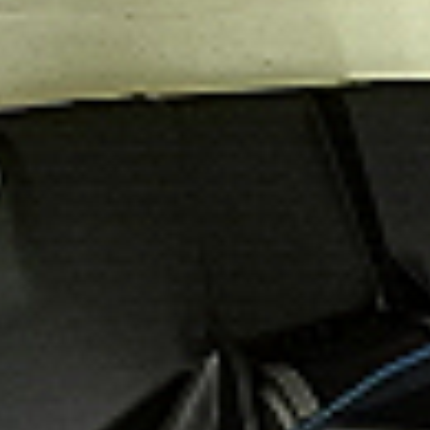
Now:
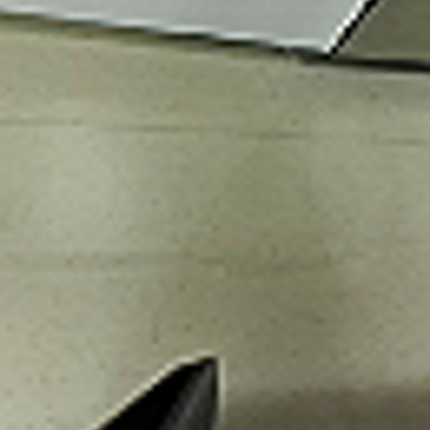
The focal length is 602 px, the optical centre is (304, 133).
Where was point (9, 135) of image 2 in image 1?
out of view
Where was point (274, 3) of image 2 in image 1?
out of view
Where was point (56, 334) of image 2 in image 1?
out of view
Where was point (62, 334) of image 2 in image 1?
out of view
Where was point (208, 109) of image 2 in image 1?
out of view
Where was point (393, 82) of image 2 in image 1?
out of view
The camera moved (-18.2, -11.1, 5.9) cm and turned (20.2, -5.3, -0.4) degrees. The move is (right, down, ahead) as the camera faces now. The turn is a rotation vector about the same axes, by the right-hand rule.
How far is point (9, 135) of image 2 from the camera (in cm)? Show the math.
Same point in image 1: out of view, so can't triangulate
Depth ≈ 75.0 cm
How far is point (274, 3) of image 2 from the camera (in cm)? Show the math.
Same point in image 1: out of view, so can't triangulate
Depth ≈ 79.9 cm
